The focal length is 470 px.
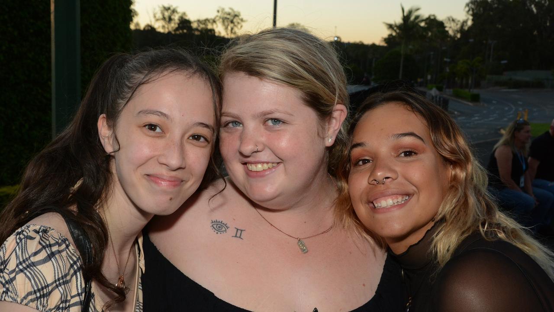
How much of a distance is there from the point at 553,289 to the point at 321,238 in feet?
3.71

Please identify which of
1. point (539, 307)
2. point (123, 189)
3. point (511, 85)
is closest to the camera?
point (539, 307)

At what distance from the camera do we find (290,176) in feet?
7.67

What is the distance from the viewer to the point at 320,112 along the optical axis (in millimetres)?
2379

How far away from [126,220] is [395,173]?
4.29 feet

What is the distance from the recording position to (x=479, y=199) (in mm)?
2404

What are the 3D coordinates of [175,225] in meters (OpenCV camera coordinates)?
(-0.54, 0.37, 2.51)

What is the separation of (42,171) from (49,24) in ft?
14.9

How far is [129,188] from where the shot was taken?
82.8 inches

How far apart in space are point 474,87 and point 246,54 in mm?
79688

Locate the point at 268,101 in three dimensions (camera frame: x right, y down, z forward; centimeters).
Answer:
(-4, -26, 225)

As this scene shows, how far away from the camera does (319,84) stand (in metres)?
2.34

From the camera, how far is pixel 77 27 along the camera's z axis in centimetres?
286

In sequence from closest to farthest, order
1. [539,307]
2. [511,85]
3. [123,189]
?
[539,307]
[123,189]
[511,85]

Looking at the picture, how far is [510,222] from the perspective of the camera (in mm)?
2373

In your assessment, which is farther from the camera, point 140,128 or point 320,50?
point 320,50

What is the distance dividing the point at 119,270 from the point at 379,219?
1292mm

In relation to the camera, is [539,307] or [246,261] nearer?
[539,307]

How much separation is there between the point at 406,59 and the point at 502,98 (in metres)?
12.3

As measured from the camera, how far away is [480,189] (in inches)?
95.7

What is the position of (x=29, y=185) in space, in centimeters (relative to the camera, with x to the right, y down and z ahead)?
(-113, 13, 216)

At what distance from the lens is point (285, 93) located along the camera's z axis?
227 centimetres

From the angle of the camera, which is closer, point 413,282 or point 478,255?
point 478,255
